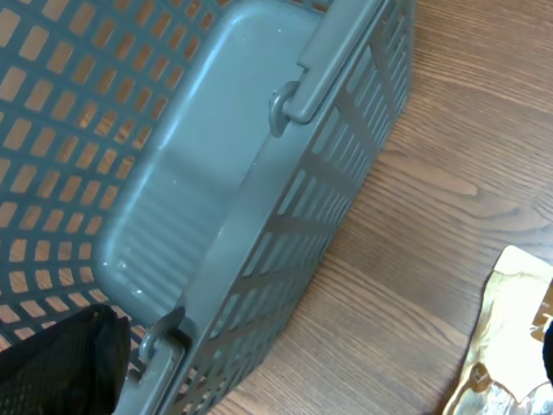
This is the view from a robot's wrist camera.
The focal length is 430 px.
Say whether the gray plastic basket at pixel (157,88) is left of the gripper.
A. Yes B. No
A.

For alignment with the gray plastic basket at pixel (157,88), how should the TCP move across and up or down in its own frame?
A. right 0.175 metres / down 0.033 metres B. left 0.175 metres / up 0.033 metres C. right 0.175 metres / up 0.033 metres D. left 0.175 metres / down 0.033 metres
D.

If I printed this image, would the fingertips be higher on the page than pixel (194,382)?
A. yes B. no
A.

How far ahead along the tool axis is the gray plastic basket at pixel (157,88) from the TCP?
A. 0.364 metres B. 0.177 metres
A.

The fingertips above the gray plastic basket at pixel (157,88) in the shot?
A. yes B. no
B.

